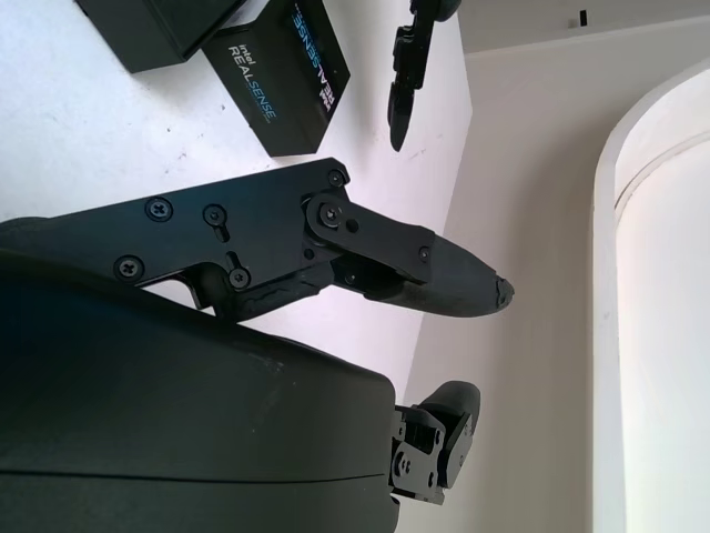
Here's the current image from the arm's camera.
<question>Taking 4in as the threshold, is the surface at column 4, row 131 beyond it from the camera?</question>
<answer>Yes</answer>
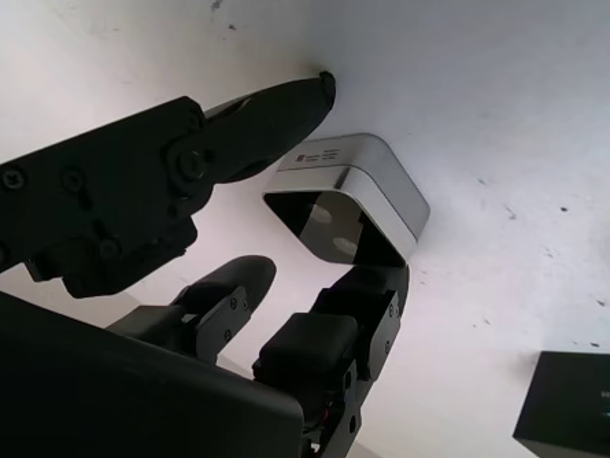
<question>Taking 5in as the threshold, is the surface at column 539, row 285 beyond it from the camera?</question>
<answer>Yes</answer>
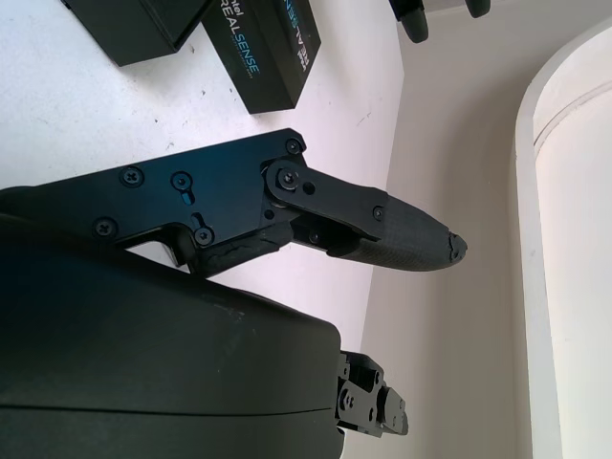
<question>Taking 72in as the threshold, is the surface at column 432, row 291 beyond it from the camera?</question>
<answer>No</answer>
